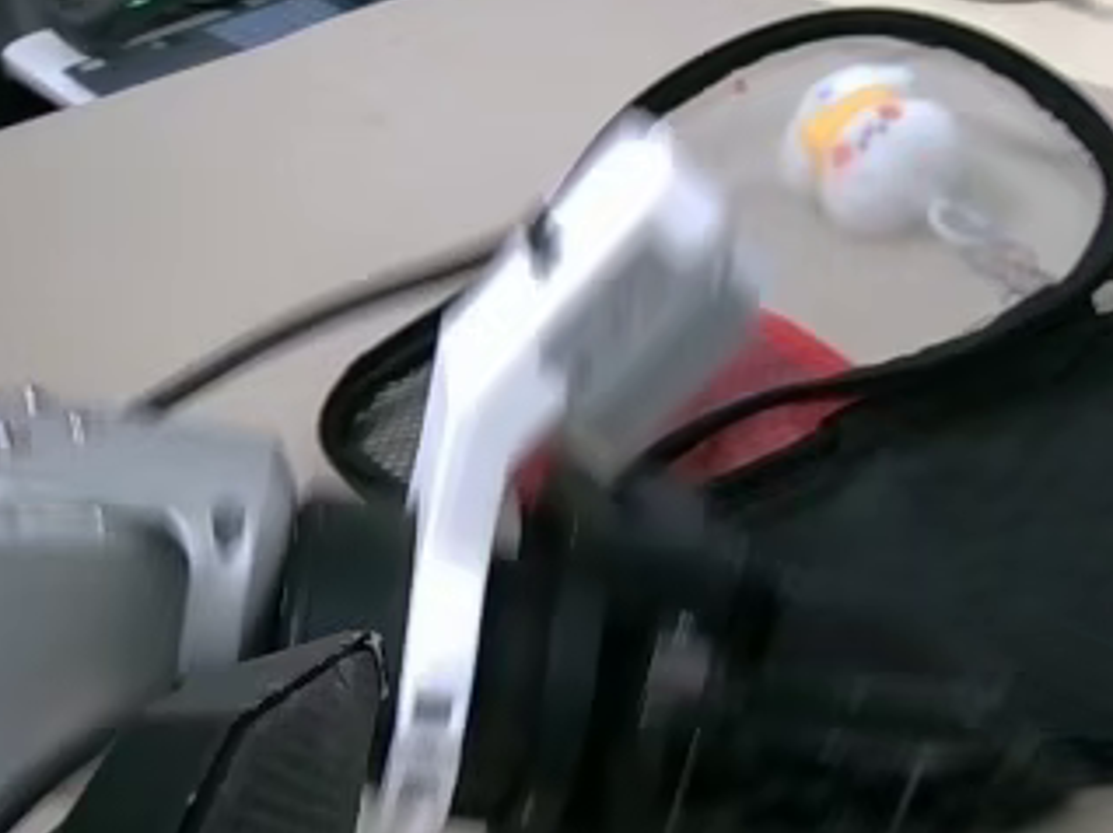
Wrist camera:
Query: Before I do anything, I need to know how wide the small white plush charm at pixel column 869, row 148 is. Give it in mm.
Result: Approximately 61 mm.
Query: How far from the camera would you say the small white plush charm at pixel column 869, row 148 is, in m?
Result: I'd estimate 0.480 m.
